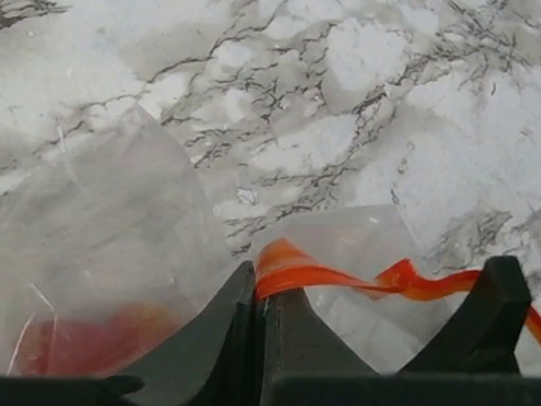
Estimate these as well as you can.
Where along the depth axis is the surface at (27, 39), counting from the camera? About 0.24 metres
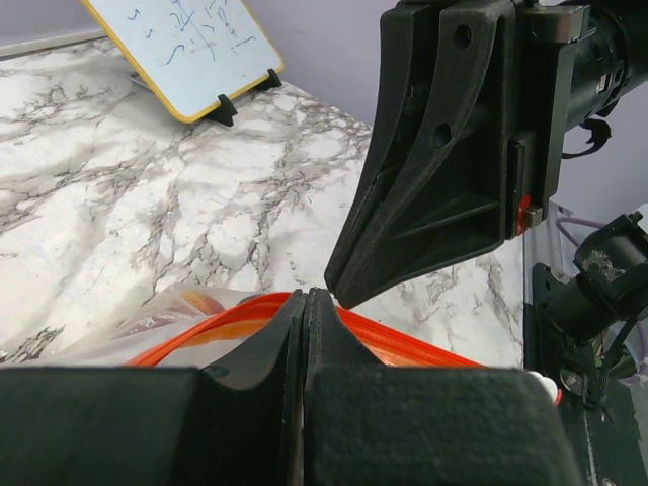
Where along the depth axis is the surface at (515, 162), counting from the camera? About 0.16 metres
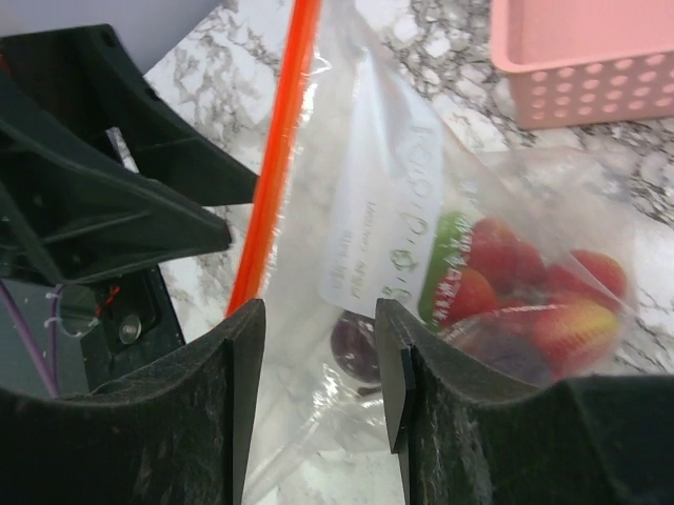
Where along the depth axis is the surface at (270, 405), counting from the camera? About 0.35 metres
